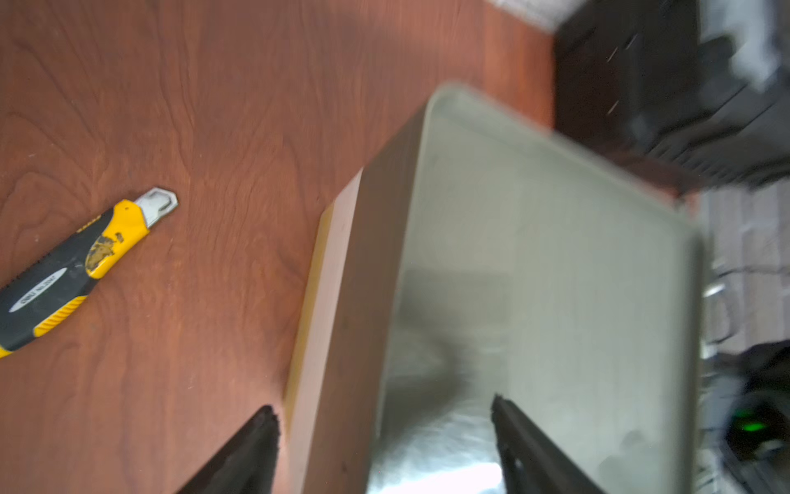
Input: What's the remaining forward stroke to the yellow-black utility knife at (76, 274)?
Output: Still 0.114 metres.
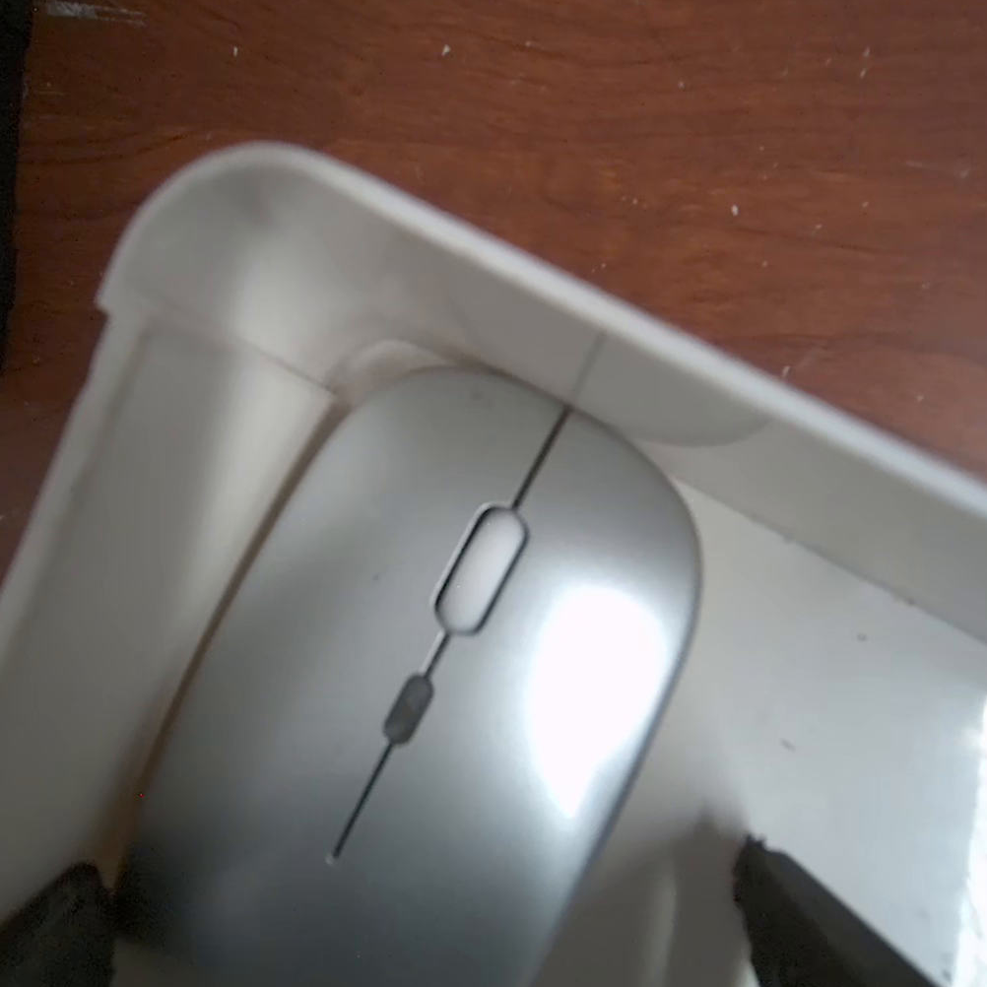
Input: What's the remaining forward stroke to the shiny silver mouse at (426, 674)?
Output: Still 0.014 metres.
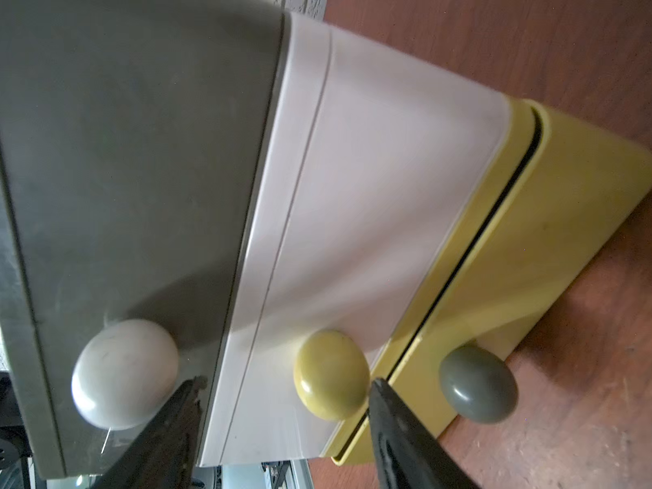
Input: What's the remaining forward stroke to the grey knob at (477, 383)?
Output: Still 0.012 metres.
